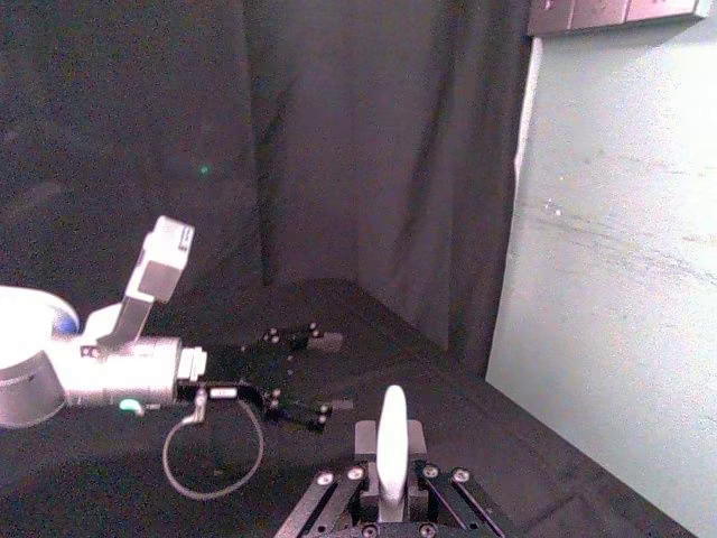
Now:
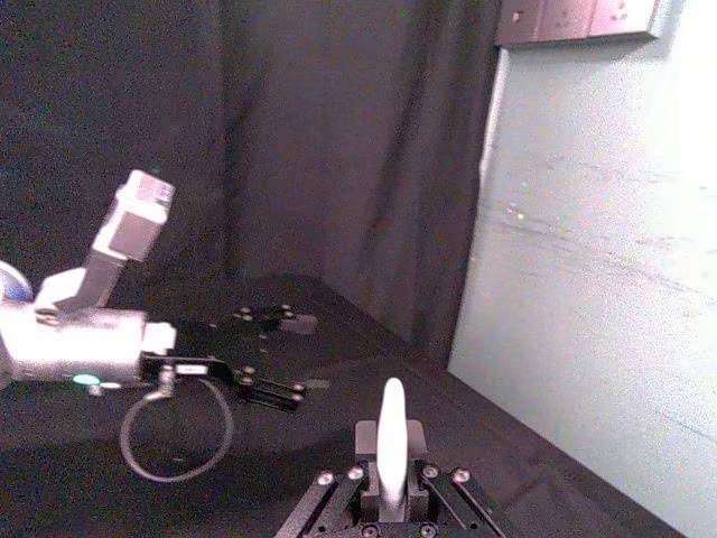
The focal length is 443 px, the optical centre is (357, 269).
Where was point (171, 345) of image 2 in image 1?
[204, 371]
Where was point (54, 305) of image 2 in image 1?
[96, 341]
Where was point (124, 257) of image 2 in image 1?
[153, 298]
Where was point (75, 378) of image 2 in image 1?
[119, 403]
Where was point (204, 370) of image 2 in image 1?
[235, 393]
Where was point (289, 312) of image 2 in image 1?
[316, 330]
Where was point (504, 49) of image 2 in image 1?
[537, 38]
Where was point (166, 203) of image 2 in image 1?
[188, 247]
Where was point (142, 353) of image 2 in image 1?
[177, 380]
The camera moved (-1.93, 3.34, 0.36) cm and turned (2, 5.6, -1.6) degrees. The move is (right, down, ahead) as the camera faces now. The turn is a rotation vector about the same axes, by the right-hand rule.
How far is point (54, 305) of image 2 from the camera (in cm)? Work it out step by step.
In image 1: (96, 341)
Lens distortion: small
Corrected for the turn = (96, 341) rotated by (-2, -5.6, 1.6) degrees = (30, 354)
Shift in y = 354 − 305 = 49 px
Pixels from centre = 354 − 269 = 85 px
Depth = (focal length × move down − pixels from centre × move ahead) ÷ shift = (443 × 3.34 − 85 × 0.36) ÷ 49 = (1479.62 − 30.6) ÷ 49 = 1449.02 ÷ 49 = 29.6 cm
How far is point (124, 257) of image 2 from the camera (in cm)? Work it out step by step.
In image 1: (153, 298)
Lens distortion: small
Corrected for the turn = (153, 298) rotated by (-2, -5.6, 1.6) degrees = (96, 309)
Shift in y = 309 − 257 = 52 px
Pixels from centre = 309 − 269 = 40 px
Depth = (focal length × move down − pixels from centre × move ahead) ÷ shift = (443 × 3.34 − 40 × 0.36) ÷ 52 = (1479.62 − 14.4) ÷ 52 = 1465.22 ÷ 52 = 28.2 cm
